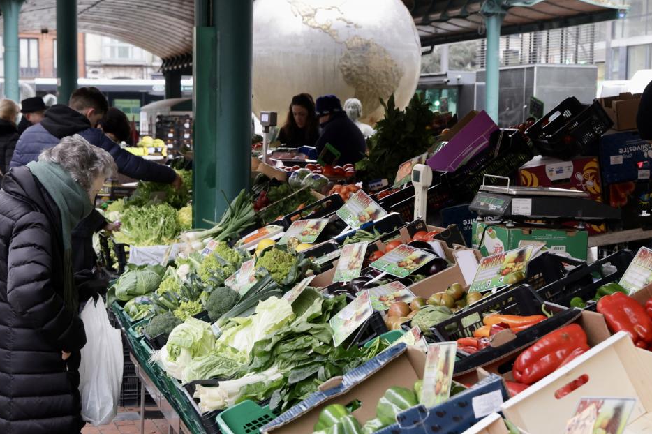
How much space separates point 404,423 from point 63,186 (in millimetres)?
1838

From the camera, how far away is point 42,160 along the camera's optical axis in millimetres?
4126

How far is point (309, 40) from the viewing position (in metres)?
14.2

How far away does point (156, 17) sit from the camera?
99.6 ft

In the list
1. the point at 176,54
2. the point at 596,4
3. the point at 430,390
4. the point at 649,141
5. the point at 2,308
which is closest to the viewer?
the point at 430,390

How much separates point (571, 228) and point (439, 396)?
2.64 m

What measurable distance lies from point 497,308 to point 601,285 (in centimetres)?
50

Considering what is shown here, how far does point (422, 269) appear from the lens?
193 inches

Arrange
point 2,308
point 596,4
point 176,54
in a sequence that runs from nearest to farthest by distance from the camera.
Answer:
point 2,308
point 596,4
point 176,54

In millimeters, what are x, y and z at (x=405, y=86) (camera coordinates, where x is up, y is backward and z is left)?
(1813, -15368, -1113)

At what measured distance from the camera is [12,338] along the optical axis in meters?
4.02

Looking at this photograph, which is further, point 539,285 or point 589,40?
point 589,40

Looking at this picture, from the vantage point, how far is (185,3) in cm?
2673

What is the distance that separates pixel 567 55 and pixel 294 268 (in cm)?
5629

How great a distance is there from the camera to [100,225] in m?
5.75

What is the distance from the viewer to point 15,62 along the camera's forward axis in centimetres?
1604

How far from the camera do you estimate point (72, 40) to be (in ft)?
40.6

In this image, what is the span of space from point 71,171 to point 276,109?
11.2m

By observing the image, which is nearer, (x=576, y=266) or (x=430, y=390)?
(x=430, y=390)

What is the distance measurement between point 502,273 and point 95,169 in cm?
162

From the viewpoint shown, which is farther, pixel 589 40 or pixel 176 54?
pixel 589 40

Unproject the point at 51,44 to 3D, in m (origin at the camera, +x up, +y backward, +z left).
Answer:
(10.14, -64.36, 16.14)

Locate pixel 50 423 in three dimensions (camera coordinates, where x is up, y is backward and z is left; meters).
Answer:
(-0.77, -4.05, 1.03)
